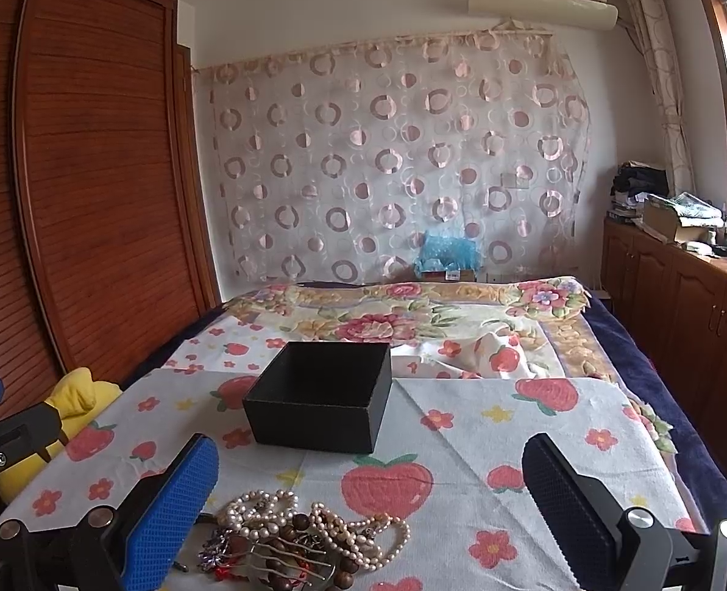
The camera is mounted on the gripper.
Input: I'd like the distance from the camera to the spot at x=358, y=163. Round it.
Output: About 209 cm
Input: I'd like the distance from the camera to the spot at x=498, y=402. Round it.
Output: About 39 cm
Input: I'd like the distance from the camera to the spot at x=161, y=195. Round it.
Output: About 119 cm
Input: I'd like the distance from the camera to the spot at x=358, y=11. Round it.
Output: About 178 cm
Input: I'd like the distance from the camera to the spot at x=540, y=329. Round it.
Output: About 114 cm
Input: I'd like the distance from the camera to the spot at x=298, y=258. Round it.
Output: About 234 cm
